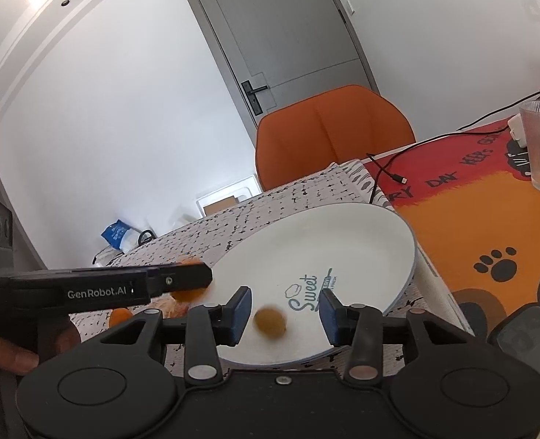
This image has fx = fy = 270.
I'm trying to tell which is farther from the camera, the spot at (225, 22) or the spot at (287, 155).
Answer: My answer is the spot at (225, 22).
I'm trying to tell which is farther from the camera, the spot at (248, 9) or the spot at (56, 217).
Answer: My answer is the spot at (56, 217).
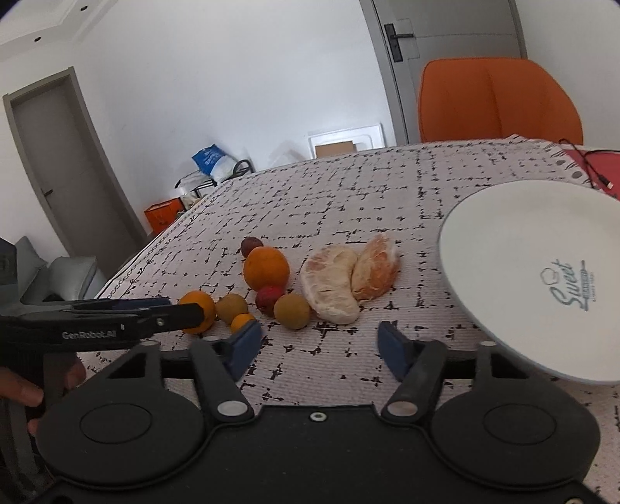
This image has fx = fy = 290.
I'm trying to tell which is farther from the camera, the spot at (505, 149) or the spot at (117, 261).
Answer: My answer is the spot at (117, 261).
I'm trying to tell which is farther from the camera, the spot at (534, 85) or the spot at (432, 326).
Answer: My answer is the spot at (534, 85).
